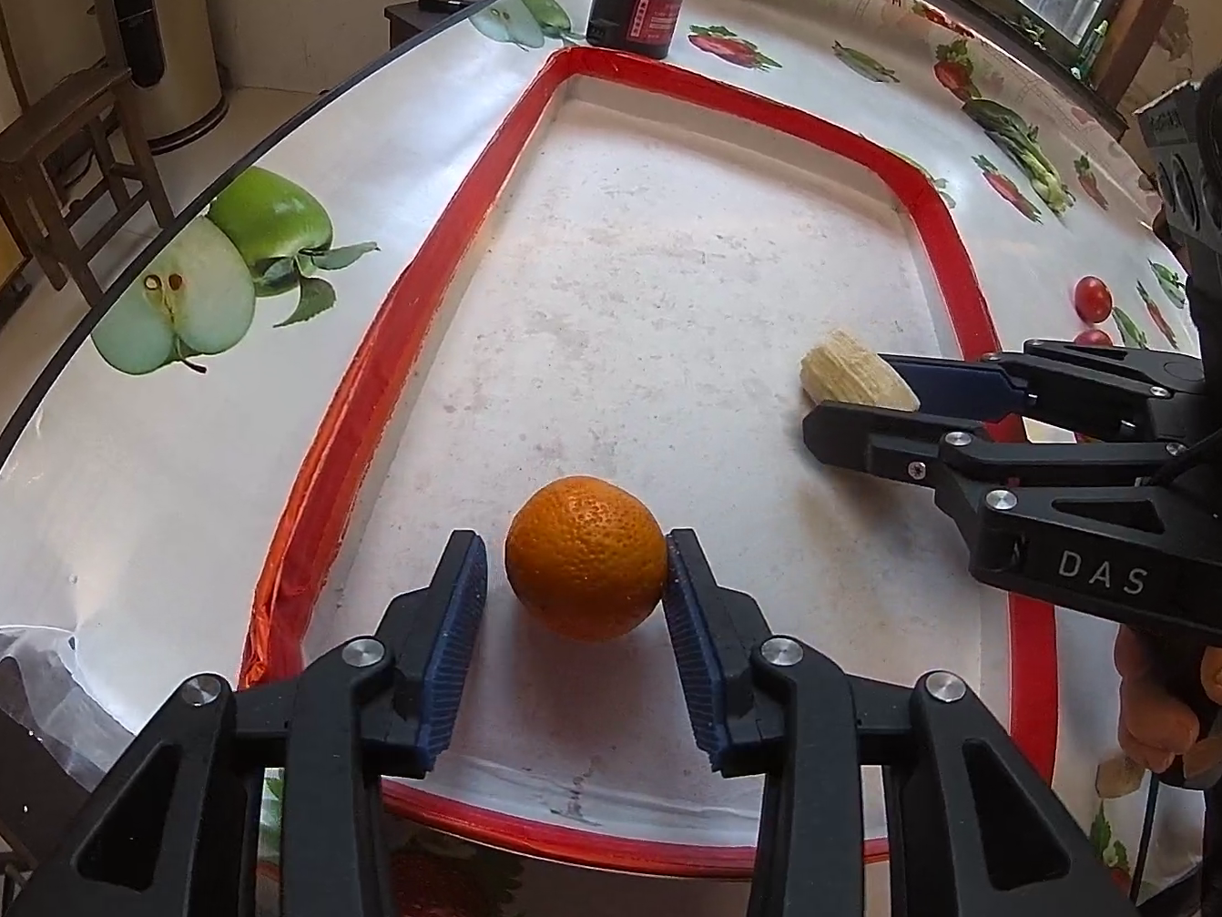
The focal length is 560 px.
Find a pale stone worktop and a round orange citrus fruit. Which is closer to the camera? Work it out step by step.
Pale stone worktop: at (689, 278), depth ≈ 19.8 cm
Round orange citrus fruit: at (586, 557), depth ≈ 10.5 cm
Comparison: 10.5 < 19.8
Answer: round orange citrus fruit
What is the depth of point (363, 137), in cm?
19.7
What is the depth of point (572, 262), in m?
0.192
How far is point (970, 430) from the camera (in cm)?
11.2
